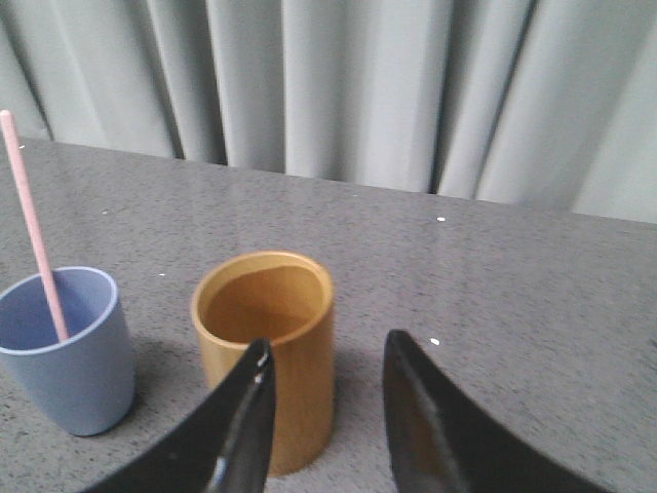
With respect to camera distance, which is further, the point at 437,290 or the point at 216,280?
the point at 437,290

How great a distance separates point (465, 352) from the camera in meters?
0.416

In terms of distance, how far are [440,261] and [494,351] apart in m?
0.118

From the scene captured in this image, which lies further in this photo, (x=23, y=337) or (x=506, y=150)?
(x=506, y=150)

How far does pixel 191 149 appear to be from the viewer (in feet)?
2.264

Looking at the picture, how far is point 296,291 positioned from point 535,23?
1.171ft

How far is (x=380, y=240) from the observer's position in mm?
538

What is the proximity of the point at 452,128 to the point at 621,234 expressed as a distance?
0.692 ft

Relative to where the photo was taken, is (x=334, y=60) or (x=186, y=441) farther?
(x=334, y=60)

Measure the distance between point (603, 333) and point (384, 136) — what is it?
1.004ft

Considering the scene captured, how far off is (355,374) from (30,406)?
0.245m

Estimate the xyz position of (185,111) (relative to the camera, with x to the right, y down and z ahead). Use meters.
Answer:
(-0.181, -0.159, 0.657)

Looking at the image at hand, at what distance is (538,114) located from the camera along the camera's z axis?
1.720 ft

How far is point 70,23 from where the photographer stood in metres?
0.611

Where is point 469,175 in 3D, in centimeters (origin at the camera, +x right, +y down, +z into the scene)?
(16.7, -6.9, 58.6)

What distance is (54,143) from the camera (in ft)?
2.411

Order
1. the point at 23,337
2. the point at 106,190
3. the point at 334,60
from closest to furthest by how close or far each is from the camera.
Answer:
the point at 23,337 < the point at 334,60 < the point at 106,190

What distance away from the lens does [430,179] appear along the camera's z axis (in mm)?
617

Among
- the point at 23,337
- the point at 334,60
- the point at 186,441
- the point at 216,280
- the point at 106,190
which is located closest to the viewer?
the point at 186,441

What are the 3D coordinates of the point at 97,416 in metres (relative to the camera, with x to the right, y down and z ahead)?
(-0.154, 0.122, 0.344)

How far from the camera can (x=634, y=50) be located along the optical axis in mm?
501

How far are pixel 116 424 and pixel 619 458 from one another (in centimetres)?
34.8

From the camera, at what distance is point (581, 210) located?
0.611 m
